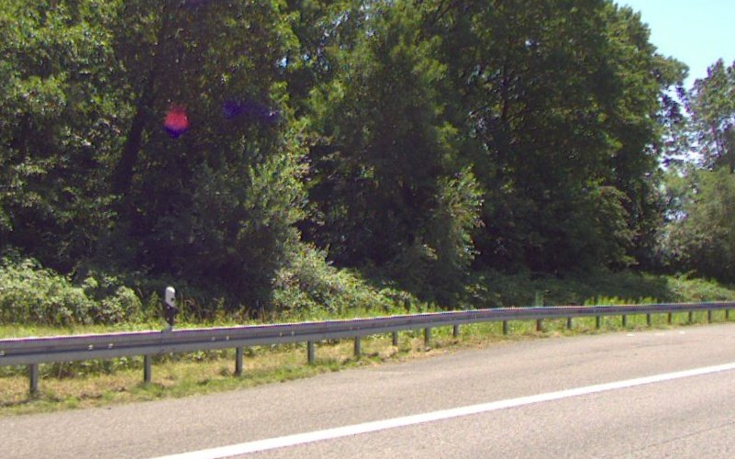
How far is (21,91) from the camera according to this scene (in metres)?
32.3

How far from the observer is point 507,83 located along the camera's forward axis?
6177 cm

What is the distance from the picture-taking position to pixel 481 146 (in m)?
51.9

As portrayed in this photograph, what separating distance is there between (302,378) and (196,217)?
18.2 m

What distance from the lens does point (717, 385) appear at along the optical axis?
1337 cm

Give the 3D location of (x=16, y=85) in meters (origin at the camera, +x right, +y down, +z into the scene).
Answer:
(-12.63, -5.13, 31.61)

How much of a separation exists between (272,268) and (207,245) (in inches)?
286

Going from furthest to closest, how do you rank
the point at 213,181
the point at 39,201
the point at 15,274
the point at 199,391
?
the point at 39,201
the point at 213,181
the point at 15,274
the point at 199,391

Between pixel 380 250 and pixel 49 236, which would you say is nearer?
pixel 49 236

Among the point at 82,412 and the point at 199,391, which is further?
the point at 199,391

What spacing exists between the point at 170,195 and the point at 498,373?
943 inches

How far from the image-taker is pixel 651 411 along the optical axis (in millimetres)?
10862

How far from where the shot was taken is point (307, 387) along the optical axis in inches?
477

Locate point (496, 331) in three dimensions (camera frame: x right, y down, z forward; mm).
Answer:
(3067, 2467, 23847)

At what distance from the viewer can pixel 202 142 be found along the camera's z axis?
1509 inches

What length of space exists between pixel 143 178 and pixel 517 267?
982 inches

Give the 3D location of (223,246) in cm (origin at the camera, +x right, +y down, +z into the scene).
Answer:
(-499, 54, 3160)

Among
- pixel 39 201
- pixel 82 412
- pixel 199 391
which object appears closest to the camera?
pixel 82 412

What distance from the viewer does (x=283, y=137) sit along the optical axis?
133 feet

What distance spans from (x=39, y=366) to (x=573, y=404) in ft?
20.7

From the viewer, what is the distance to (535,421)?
9871 millimetres

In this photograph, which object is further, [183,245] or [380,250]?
[380,250]

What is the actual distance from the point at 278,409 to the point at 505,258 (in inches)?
1763
